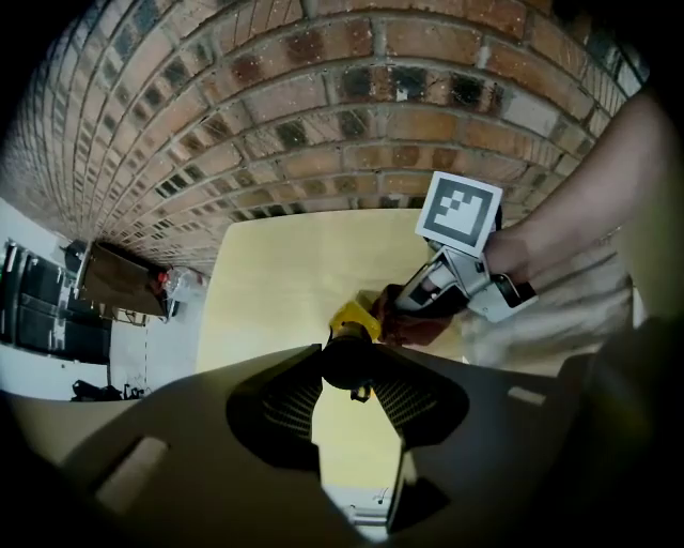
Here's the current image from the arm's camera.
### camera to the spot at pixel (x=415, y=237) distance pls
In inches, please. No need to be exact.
~13 in

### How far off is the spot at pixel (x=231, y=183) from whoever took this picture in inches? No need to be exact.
~12 in

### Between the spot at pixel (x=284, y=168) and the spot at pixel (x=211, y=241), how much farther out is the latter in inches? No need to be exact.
~12 in

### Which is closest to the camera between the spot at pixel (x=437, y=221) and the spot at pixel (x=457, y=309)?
The spot at pixel (x=437, y=221)

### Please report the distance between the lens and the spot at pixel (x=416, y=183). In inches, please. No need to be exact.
~11 in

